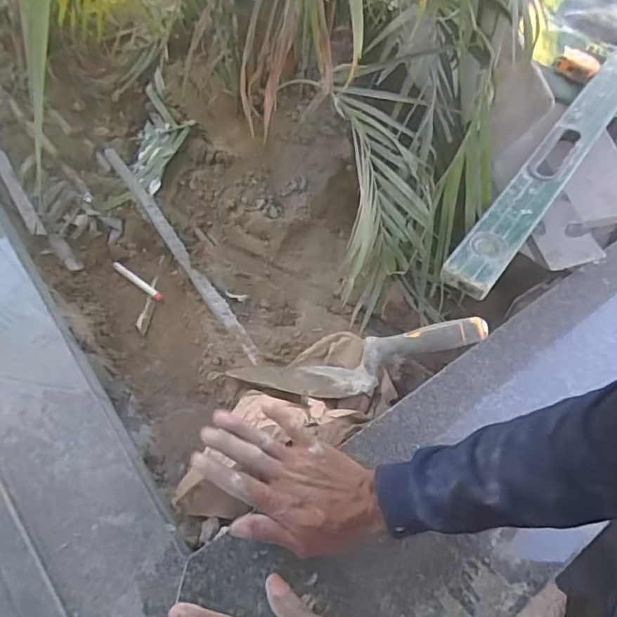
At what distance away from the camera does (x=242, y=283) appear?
0.764 metres

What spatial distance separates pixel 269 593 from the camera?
459mm

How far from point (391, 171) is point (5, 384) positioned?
0.506 meters

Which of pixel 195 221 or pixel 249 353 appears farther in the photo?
pixel 195 221

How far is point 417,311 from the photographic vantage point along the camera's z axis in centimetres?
77.6

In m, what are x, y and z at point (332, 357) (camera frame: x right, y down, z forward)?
(0.033, 0.067, 0.700)

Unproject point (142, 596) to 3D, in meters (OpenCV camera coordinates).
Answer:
(-0.150, 0.260, 0.460)

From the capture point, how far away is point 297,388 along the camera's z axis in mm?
623

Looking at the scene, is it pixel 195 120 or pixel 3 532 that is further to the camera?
pixel 195 120

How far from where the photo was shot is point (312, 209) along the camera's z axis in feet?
2.632

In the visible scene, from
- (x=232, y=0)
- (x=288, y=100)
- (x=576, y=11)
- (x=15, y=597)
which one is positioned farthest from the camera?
(x=576, y=11)

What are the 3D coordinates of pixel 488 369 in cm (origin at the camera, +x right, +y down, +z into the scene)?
(21.0, 7.1, 59.3)

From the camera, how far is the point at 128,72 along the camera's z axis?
959 millimetres

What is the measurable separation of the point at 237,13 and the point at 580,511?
0.661 metres

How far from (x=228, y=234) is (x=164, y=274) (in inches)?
4.54

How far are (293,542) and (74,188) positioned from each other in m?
0.673

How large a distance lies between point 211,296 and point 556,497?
0.514m

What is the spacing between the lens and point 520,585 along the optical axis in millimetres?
488

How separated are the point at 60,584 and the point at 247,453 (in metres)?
0.200

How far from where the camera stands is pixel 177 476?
2.045 feet

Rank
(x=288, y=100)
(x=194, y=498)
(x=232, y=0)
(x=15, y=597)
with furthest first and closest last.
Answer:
(x=288, y=100) > (x=232, y=0) > (x=194, y=498) > (x=15, y=597)

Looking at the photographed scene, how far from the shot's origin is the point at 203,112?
0.806 metres

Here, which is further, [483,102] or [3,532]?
[483,102]
